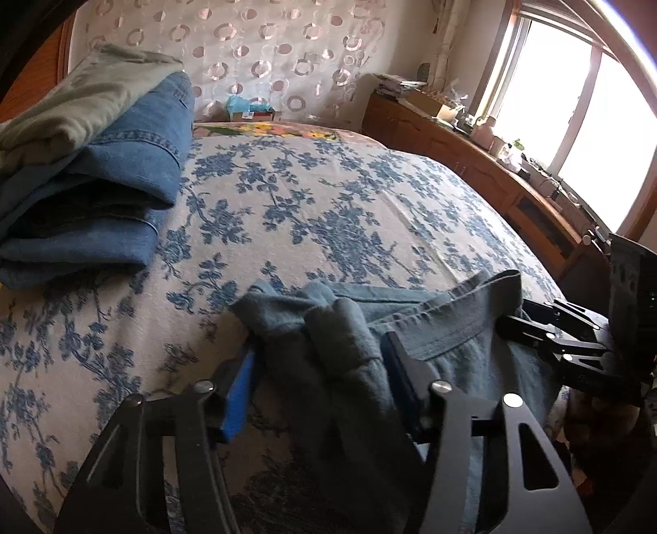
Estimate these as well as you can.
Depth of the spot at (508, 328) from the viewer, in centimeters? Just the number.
15.5
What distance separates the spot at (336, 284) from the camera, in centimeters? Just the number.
16.4
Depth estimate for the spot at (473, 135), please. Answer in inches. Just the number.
51.3
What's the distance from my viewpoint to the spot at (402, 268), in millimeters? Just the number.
195
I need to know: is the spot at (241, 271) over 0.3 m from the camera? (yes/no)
No
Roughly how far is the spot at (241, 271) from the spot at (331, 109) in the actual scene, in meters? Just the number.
2.056
